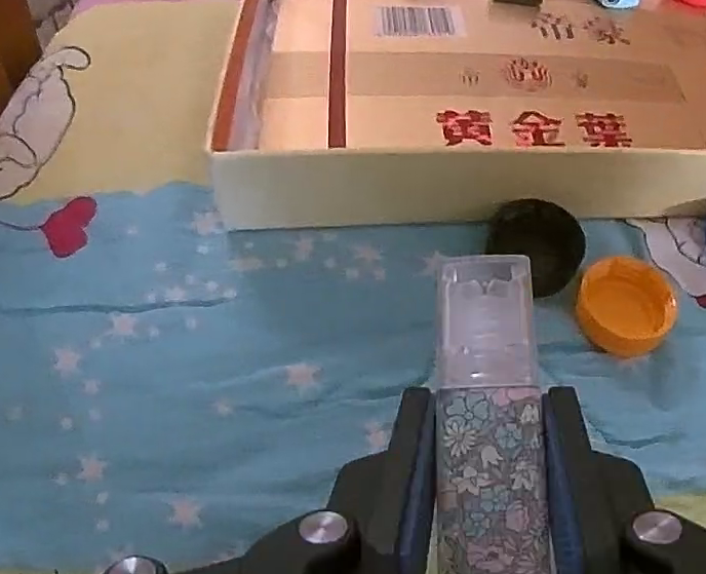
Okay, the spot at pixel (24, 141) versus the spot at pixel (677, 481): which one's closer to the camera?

Looks like the spot at pixel (677, 481).

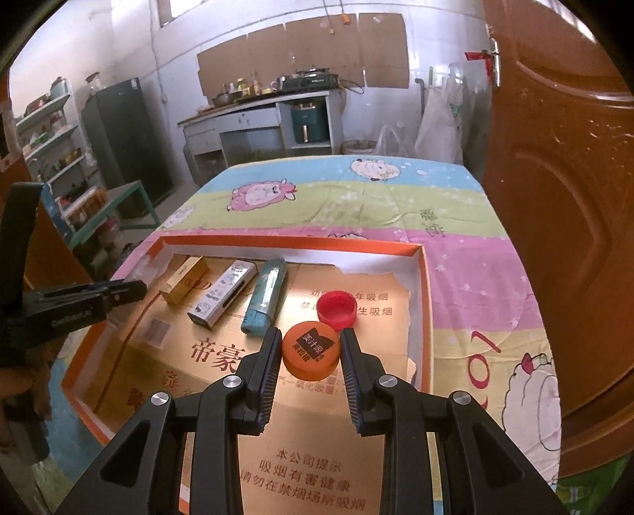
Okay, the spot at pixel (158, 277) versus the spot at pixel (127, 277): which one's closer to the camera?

Looks like the spot at pixel (127, 277).

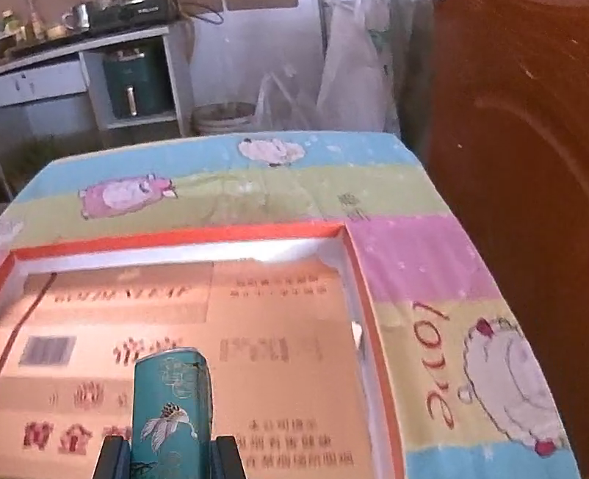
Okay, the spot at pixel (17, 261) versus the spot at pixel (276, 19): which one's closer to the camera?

Looks like the spot at pixel (17, 261).

